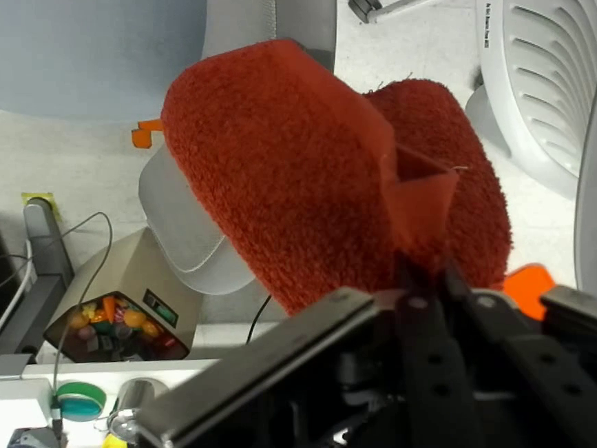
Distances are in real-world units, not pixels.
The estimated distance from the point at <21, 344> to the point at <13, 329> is 0.06 meters.
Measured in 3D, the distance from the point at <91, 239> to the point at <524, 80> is 1.28 meters.
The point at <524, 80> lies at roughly 0.61 meters from the camera.
